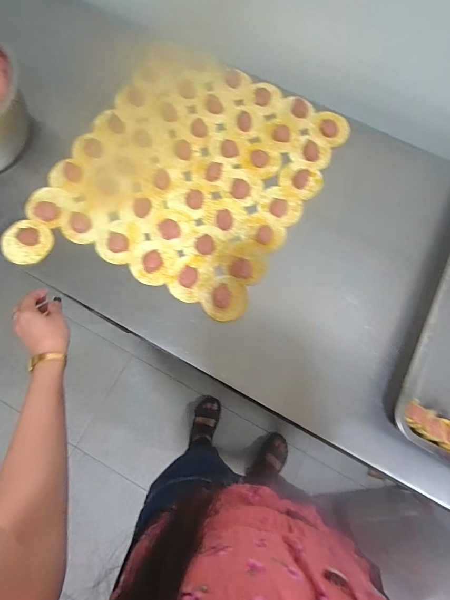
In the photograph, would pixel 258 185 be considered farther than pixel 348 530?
No

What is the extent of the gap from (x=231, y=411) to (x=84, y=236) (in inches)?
36.02

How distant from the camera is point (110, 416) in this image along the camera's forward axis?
3.941ft

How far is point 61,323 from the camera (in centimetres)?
44.9

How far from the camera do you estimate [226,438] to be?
3.991ft

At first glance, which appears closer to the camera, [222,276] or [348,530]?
[222,276]

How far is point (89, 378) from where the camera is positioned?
1210 millimetres

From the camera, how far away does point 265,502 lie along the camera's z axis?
0.372 meters

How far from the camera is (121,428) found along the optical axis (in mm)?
1198

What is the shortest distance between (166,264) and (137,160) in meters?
0.224

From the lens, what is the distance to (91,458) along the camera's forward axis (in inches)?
45.27

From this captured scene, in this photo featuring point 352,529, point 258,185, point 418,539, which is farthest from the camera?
point 352,529

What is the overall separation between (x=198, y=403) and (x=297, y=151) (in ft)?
3.162

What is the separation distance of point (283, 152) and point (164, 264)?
13.12 inches

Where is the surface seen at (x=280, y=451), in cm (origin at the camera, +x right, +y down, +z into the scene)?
(20.9, 56.8, 117.9)

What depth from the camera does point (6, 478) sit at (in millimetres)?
315

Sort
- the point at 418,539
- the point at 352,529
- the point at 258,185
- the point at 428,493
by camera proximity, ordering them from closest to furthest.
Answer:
the point at 428,493
the point at 258,185
the point at 418,539
the point at 352,529

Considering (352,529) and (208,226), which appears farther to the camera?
(352,529)

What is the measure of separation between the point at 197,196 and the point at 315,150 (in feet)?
0.824

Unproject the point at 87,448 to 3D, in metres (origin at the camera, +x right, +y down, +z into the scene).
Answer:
(-0.508, 0.549, 1.154)

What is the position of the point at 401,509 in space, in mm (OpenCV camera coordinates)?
(574, 680, 1016)

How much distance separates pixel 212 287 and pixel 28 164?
1.497ft

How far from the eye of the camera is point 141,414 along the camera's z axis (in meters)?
1.218
